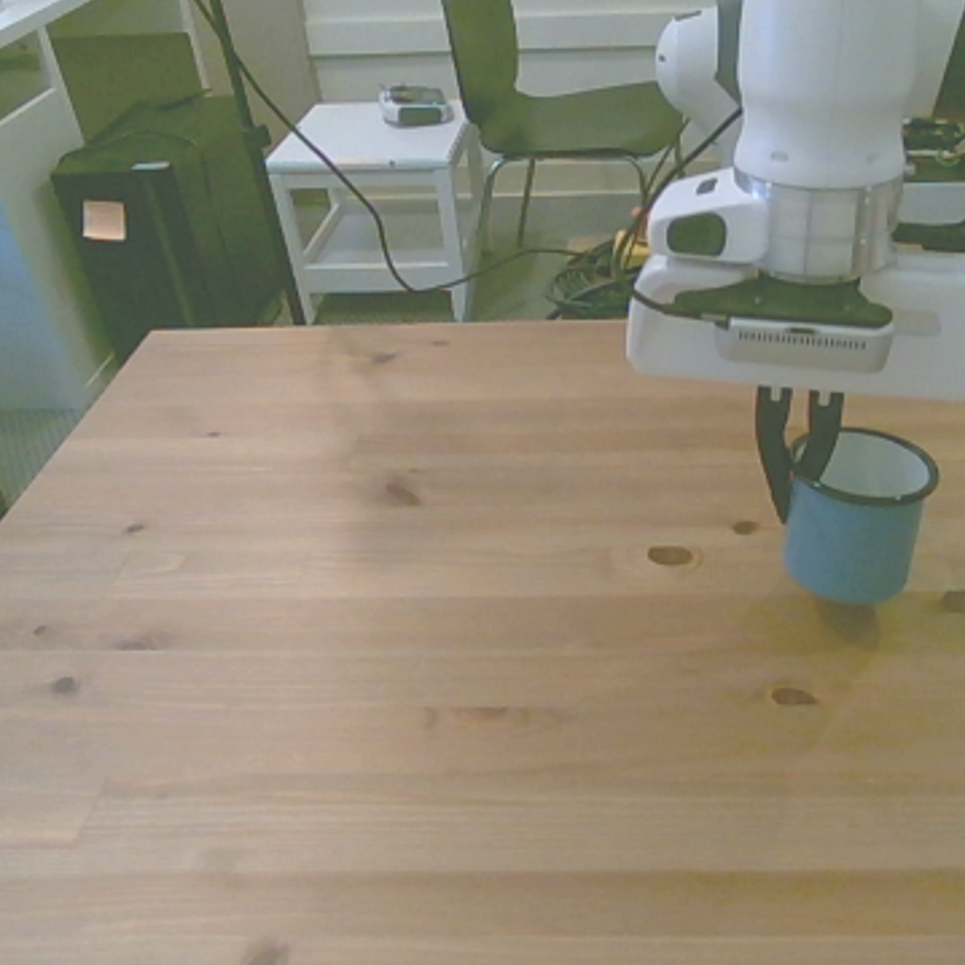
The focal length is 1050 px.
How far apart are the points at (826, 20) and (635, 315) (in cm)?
18.8
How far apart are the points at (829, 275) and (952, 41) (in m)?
0.143
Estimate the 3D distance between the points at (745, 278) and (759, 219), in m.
0.042
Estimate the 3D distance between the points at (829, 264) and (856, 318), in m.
0.051
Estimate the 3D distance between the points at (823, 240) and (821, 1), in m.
0.112
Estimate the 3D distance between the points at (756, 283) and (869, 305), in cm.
6.1
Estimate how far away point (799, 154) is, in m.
0.507
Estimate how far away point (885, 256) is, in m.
0.543
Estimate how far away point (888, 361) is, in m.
0.573
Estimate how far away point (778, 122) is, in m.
0.507
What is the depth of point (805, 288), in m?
0.548
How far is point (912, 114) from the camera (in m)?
0.589
